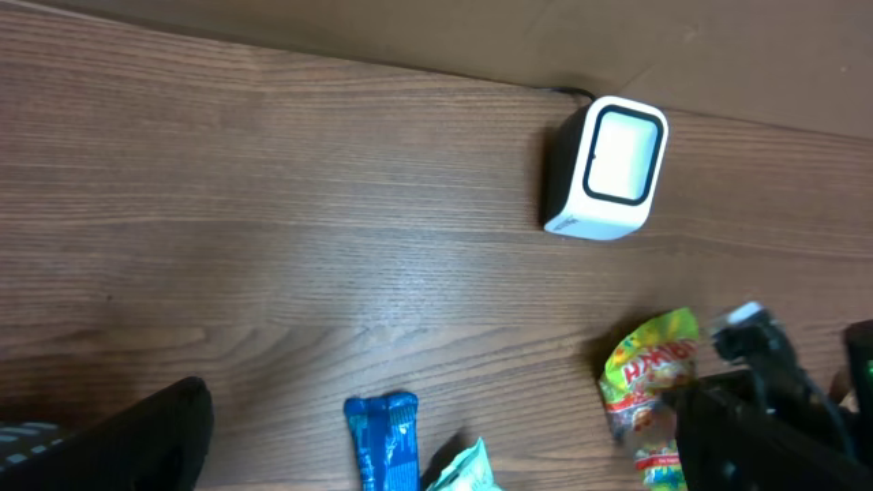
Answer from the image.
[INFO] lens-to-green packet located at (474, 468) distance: 36.6 cm
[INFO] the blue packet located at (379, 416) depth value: 36.7 cm
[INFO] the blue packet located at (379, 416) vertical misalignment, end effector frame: down 21.6 cm
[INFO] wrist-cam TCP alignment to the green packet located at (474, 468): right 2.9 cm; down 25.4 cm
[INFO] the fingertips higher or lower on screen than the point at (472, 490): higher
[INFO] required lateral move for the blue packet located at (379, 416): left
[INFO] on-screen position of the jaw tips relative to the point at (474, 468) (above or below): above
